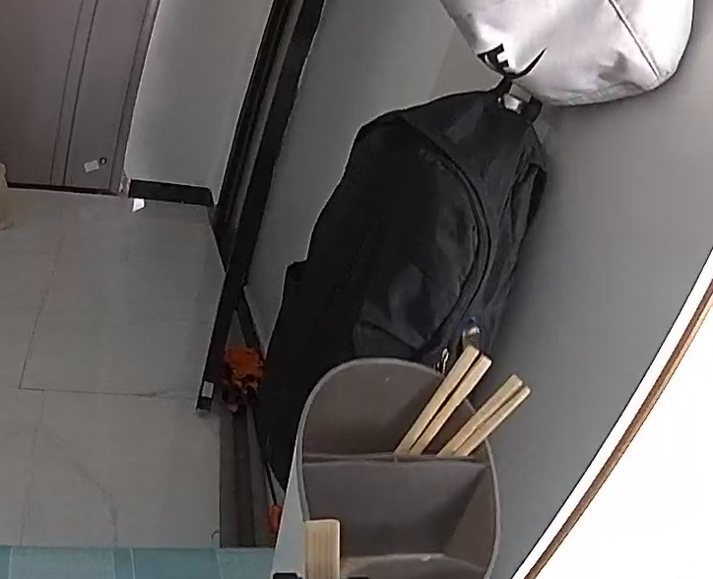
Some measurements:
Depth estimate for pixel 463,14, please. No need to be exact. Approximately 45 cm.
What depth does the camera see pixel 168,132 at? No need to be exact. Depth: 234 cm.
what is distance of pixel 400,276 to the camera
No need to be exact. Close to 52 cm.
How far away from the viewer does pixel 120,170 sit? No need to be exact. It's about 236 cm away.
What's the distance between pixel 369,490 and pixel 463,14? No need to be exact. The distance is about 37 cm.
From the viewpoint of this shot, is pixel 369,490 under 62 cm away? Yes.
